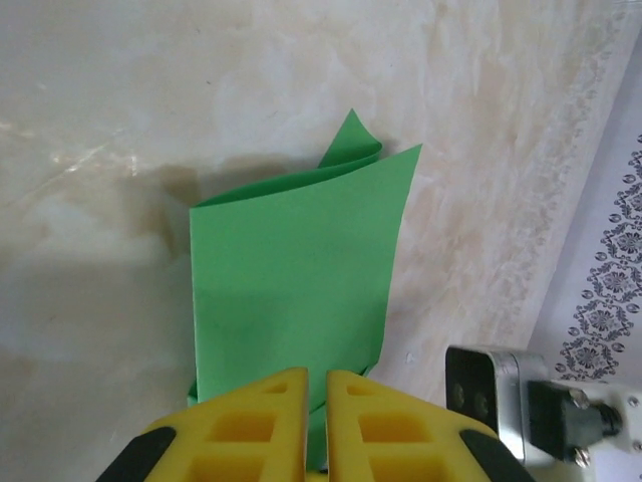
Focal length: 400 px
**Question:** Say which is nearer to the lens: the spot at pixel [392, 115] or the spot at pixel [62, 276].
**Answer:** spot at pixel [62, 276]

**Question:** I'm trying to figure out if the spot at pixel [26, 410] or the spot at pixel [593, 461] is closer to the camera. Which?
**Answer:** spot at pixel [26, 410]

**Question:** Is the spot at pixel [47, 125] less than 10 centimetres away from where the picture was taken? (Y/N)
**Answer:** Y.

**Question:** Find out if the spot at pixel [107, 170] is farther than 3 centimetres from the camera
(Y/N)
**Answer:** Y.

